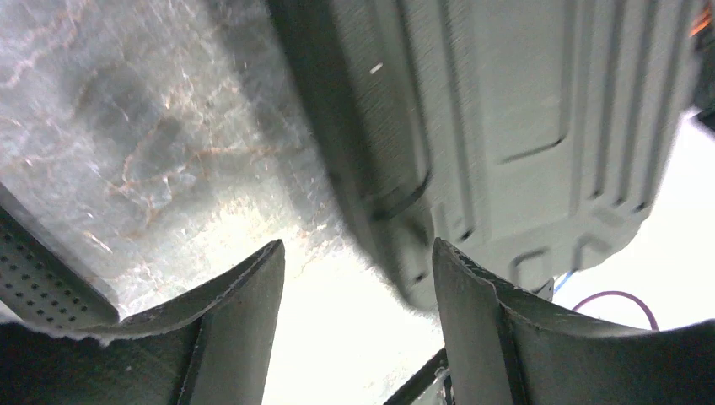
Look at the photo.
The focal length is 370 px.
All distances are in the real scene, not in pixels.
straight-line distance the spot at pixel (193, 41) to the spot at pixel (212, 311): 4.6 in
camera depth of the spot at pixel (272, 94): 6.8 in
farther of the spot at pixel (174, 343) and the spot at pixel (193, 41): The spot at pixel (193, 41)
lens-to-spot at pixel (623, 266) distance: 23.8 in
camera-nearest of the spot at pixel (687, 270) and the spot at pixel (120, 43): The spot at pixel (120, 43)
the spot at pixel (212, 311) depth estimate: 3.1 in
